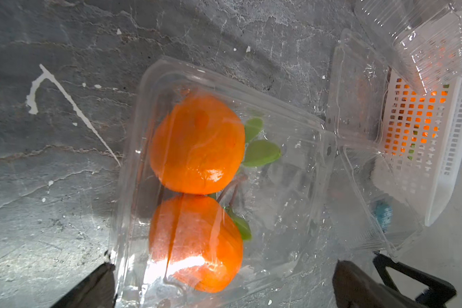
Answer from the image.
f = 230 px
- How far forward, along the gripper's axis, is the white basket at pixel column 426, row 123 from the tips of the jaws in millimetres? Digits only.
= 295
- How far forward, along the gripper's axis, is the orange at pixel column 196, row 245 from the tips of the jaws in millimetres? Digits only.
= 34
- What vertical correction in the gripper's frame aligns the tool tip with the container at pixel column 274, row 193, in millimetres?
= 83 down
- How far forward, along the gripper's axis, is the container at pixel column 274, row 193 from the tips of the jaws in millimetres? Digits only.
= 163
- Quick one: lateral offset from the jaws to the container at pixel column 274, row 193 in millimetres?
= 58 to the right
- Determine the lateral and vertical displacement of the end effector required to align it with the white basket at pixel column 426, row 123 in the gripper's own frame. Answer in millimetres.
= 330 to the right, 50 down
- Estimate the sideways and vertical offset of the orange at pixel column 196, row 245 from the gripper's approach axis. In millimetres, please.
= 17 to the left, 20 down
